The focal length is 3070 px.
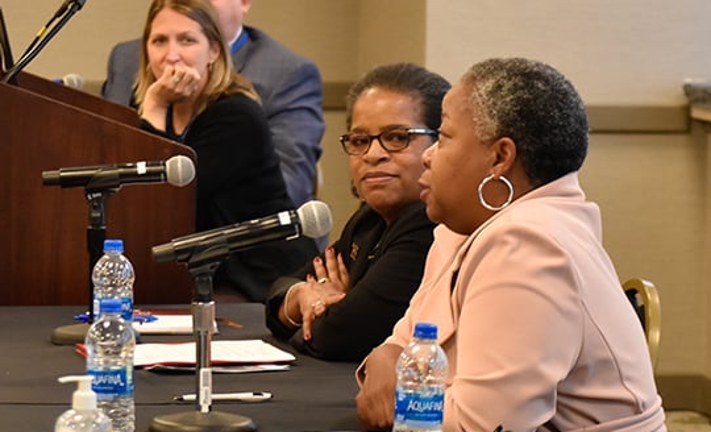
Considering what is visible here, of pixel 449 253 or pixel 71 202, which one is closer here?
pixel 449 253

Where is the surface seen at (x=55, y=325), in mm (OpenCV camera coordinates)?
(-636, 233, 6509)

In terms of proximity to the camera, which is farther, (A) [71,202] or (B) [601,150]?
(B) [601,150]

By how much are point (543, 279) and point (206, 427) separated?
586 millimetres

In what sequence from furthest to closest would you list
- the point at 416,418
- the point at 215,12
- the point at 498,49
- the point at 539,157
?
the point at 498,49 → the point at 215,12 → the point at 539,157 → the point at 416,418

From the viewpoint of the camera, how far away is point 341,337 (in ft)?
19.5

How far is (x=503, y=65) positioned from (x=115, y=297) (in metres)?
1.10

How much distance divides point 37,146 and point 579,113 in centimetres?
237

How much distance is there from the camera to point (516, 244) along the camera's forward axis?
445cm

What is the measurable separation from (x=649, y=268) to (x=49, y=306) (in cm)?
505

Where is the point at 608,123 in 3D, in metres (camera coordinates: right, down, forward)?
(0.95, -0.35, 11.54)

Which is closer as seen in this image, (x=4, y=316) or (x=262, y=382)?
(x=262, y=382)

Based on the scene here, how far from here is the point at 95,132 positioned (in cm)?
705

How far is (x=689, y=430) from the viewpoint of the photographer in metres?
11.2

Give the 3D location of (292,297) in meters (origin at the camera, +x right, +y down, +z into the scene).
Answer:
(-0.13, 0.17, 6.33)

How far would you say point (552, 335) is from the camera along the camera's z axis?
4.34m

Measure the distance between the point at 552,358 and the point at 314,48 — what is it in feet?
32.0

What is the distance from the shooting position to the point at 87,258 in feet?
23.1

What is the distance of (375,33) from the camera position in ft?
43.9

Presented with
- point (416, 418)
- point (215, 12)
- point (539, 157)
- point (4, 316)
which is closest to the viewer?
point (416, 418)

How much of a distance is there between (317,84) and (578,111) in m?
6.84

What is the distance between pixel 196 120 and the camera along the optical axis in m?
8.68

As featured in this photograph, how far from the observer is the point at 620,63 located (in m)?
11.6
